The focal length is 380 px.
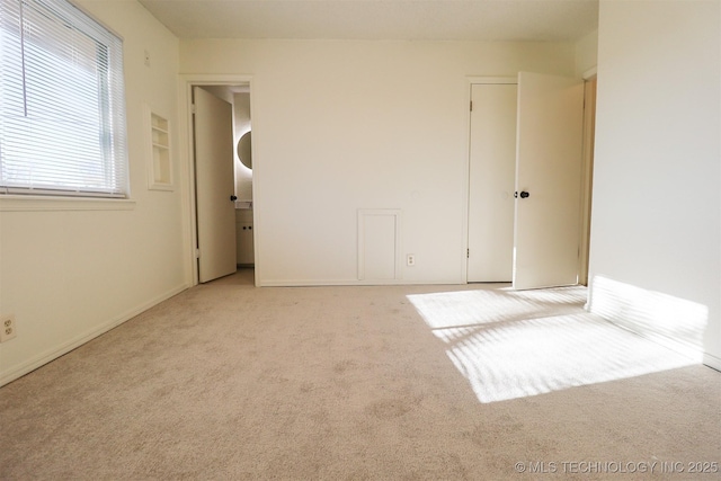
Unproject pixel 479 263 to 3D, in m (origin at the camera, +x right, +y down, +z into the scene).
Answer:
(1.23, 0.23, 3.88)

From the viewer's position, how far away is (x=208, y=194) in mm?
3934

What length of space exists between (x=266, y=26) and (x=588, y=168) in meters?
3.32

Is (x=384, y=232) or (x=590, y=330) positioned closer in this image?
(x=590, y=330)

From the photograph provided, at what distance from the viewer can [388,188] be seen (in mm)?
3771

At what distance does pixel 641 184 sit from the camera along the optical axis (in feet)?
7.54

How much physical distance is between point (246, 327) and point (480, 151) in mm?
2787

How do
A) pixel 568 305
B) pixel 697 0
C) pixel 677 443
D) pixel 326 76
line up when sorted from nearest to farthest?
pixel 677 443 < pixel 697 0 < pixel 568 305 < pixel 326 76

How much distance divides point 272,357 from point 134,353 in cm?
78

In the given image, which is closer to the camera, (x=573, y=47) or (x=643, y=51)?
(x=643, y=51)

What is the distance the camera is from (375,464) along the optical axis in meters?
1.16

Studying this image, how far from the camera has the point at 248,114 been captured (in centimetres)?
506

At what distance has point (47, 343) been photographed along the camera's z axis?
1.97m

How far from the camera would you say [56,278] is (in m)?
2.04

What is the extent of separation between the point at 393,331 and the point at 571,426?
1193 millimetres

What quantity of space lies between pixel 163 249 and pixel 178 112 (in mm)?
1360

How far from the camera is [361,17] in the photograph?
3180mm

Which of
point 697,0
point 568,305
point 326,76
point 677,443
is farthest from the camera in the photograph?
point 326,76

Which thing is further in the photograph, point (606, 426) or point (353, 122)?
point (353, 122)

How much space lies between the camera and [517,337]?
7.54 ft

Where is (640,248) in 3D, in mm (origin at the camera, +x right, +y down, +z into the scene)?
(1728, 49, 2314)

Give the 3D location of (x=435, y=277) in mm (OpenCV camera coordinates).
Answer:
(772, 383, 3865)

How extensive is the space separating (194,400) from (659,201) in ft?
8.66
